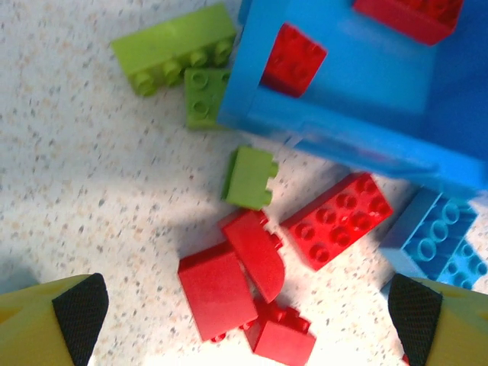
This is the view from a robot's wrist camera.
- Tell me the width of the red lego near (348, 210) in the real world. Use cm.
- 3.5 cm.
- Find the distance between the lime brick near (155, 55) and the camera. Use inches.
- 5.9 in.
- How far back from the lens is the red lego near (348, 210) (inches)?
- 7.0 in.
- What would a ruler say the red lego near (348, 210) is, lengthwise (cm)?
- 6.1 cm.
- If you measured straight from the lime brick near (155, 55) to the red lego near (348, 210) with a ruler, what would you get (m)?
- 0.138 m.
